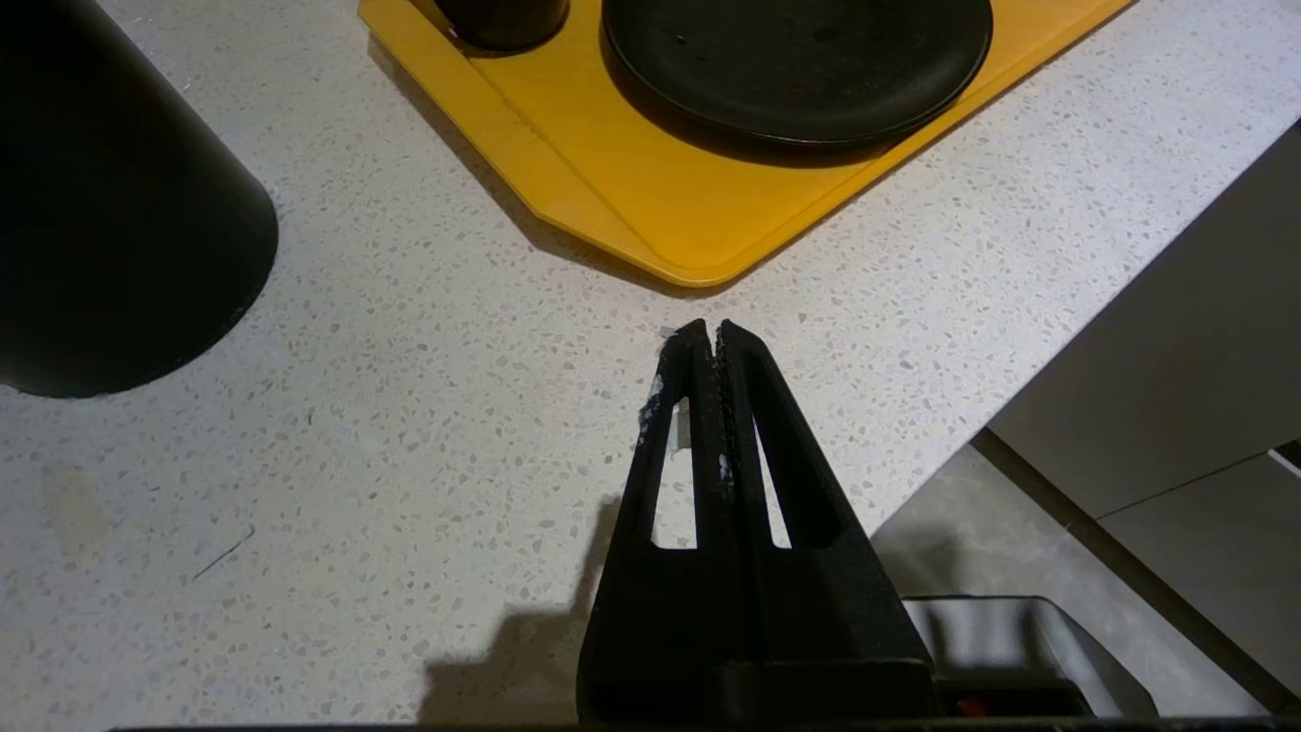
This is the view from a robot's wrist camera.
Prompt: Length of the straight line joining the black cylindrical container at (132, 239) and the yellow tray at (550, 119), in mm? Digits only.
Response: 184

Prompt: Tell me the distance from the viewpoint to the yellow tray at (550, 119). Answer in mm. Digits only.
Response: 333

